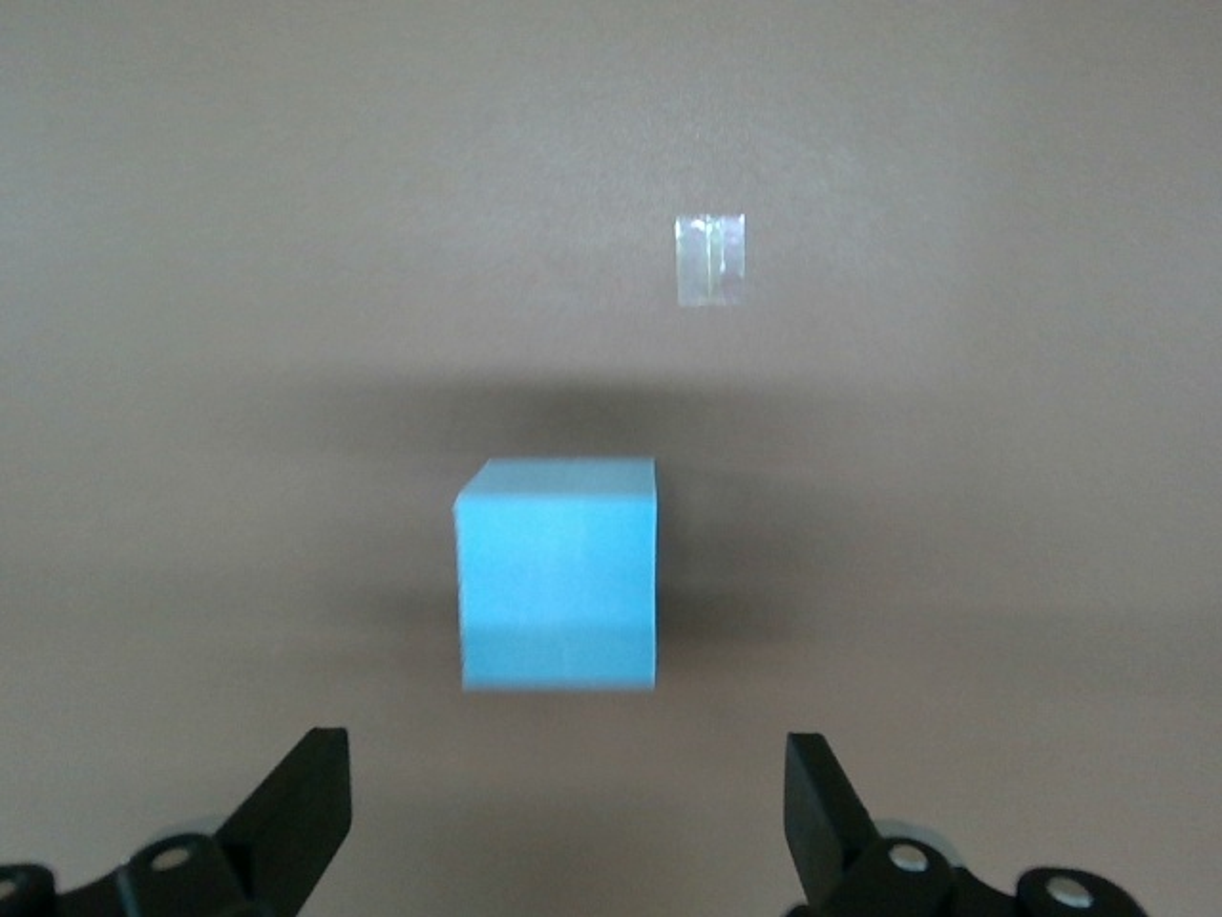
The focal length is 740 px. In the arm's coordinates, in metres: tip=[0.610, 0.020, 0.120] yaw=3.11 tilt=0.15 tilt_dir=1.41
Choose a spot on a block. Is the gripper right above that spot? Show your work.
Block: pixel (558, 574)
Spot straight below the gripper: (587, 615)
Offset right in the picture ≈ -0.008 m
Offset up in the picture ≈ 0.014 m
Picture right, in the arm's axes = (cos(yaw), sin(yaw)) = (cos(3.11), sin(3.11)) = (-1.000, 0.032)
Picture up, in the arm's axes = (-sin(yaw), cos(yaw)) = (-0.032, -1.000)
Move = offset right · picture right + offset up · picture up = -0.008 · (-1.000, 0.032) + 0.014 · (-0.032, -1.000) = (0.008, -0.014) m
Target = tip + move = (0.610, 0.020) + (0.008, -0.014) = (0.618, 0.006) m
Distance to move = √(0.008² + (-0.014)²) = 0.016 m
Lined up (within 0.02 m)? 0.016 < 0.02, so yes
